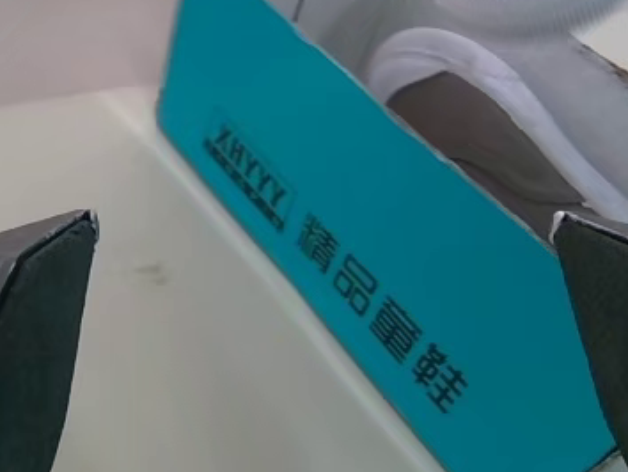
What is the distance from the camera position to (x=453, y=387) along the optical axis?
22.6 centimetres

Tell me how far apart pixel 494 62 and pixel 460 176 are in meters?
0.106

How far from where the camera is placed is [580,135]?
1.014 feet

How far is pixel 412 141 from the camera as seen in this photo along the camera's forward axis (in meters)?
0.213

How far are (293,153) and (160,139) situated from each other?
0.087 metres

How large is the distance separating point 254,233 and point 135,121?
8.4cm

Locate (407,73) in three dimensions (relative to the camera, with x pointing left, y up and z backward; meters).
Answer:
(-0.040, 0.070, -0.301)

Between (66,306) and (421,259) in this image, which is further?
(421,259)

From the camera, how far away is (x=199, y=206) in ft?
0.953

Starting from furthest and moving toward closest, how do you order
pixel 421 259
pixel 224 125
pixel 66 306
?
1. pixel 224 125
2. pixel 421 259
3. pixel 66 306

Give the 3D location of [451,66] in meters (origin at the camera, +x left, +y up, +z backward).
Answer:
(-0.056, 0.070, -0.290)

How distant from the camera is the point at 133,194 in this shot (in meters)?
0.283

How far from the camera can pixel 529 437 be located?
0.209 metres

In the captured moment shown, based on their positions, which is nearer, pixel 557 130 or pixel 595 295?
pixel 595 295

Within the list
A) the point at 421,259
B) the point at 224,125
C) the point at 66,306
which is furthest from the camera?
the point at 224,125

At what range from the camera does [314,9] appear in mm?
320

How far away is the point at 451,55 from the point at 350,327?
12.2 cm

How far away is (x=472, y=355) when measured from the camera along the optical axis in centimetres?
21.7

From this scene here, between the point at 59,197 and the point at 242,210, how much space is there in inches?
2.85

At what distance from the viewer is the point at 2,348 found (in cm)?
6.8

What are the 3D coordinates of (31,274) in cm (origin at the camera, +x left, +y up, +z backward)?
(3.1, -0.4, -7.6)

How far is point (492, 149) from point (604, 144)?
0.186 ft
